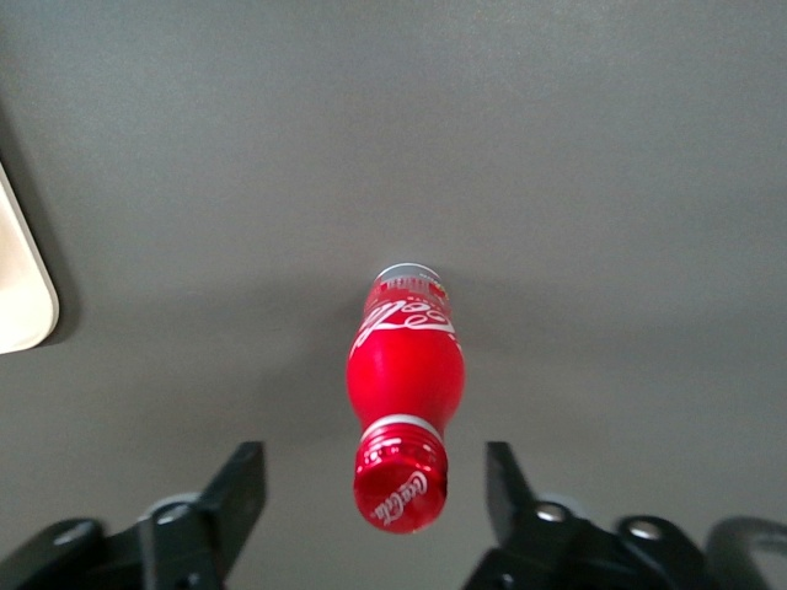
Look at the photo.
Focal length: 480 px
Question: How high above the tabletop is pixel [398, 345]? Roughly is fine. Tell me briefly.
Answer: Its height is 126 millimetres.

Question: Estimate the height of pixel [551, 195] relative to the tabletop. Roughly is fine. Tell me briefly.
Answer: It's 0 millimetres up.

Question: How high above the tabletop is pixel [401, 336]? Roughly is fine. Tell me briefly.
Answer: It's 122 millimetres up.

